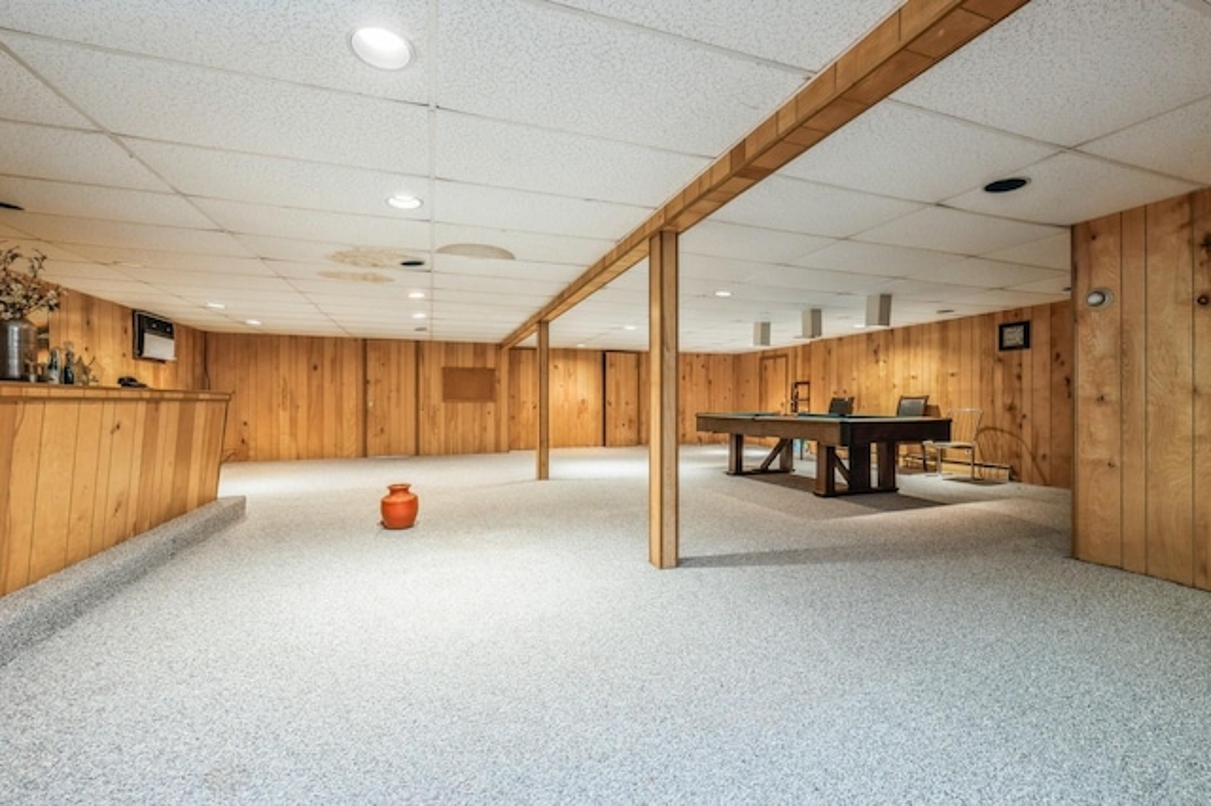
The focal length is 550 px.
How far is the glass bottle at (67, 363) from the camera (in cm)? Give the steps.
Edge pixels: (67, 342), (67, 385)
Real size: about 28.1 cm
Size in the image = 385 - 342 = 43 px
Depth = focal length * real size / size in the image = 550 * 28.1 / 43 = 359.4 cm
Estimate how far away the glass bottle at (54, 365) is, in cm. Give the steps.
Edge pixels: (53, 347), (53, 383)
Real size: about 21.3 cm
Size in the image = 383 - 347 = 36 px
Depth = focal length * real size / size in the image = 550 * 21.3 / 36 = 325.4 cm
